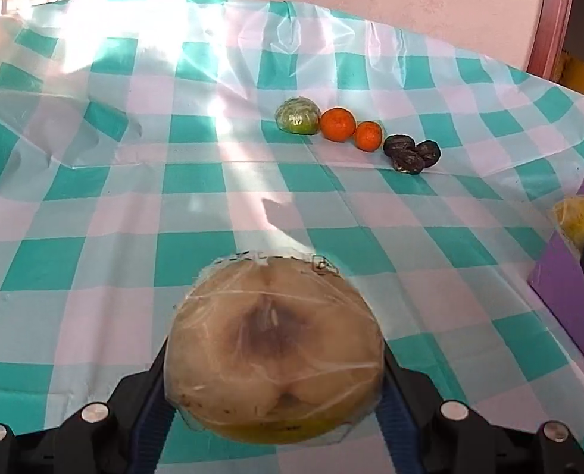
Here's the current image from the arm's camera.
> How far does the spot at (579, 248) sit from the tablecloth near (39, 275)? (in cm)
29.0 centimeters
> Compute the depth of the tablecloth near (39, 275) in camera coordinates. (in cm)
20.4 centimeters
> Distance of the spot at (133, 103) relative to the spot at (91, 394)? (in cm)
36.0 centimeters
